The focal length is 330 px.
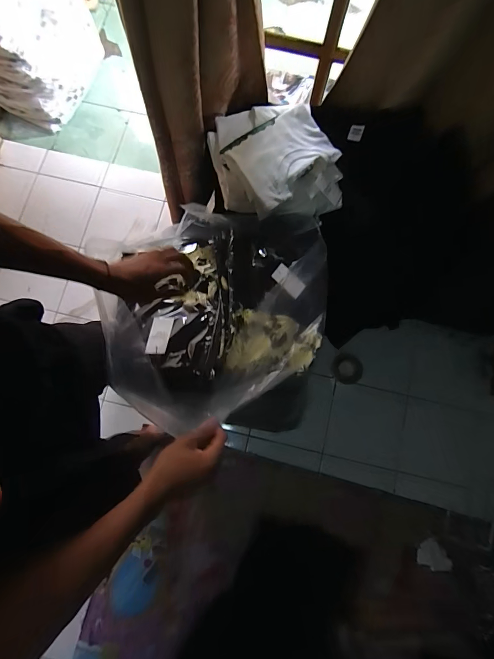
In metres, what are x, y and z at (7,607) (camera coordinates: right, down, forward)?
(-0.266, 0.308, 0.362)

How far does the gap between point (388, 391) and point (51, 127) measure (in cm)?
197.7

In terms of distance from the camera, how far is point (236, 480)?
145.5cm

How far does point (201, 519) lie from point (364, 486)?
668 millimetres

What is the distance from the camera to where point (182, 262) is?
595mm

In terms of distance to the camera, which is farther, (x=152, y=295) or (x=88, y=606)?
(x=88, y=606)

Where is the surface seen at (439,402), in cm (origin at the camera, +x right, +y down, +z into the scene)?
(77.7, 29.5, 131.6)

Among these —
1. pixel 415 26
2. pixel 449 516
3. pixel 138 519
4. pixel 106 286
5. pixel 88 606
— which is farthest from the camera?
pixel 449 516

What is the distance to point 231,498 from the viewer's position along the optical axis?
4.572ft

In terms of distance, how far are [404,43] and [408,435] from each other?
4.020ft

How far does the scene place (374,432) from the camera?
1.304 meters

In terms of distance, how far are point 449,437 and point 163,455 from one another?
127.5 centimetres

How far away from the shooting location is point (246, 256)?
78.1 centimetres

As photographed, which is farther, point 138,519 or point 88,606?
point 88,606

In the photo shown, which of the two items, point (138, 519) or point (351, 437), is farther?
point (351, 437)

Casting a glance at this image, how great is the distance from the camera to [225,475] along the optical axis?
1468mm

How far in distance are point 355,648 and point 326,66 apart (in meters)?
1.715

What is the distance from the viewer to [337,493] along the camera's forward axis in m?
1.347

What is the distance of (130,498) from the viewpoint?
0.446 metres

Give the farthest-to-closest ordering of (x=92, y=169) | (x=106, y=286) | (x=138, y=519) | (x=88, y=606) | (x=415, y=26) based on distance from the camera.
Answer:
(x=92, y=169) → (x=88, y=606) → (x=415, y=26) → (x=106, y=286) → (x=138, y=519)

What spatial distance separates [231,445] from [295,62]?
148.4cm

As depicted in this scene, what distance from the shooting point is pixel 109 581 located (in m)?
1.230

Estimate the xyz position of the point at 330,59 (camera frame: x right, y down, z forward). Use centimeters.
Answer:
(20.4, -65.9, 79.6)
